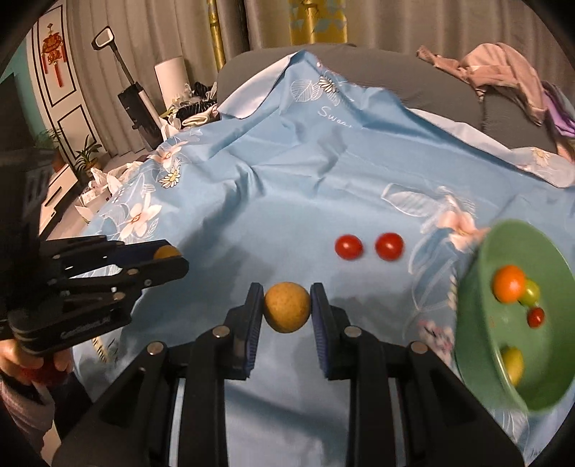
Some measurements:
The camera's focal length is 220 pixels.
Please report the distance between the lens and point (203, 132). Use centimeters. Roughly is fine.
approximately 49cm
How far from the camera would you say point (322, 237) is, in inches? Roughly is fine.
approximately 10in
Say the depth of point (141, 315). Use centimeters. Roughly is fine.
approximately 20cm
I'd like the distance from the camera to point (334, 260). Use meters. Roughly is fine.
approximately 0.23m
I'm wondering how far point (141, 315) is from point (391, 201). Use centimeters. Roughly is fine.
approximately 33cm
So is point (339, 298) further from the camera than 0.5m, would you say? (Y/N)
N
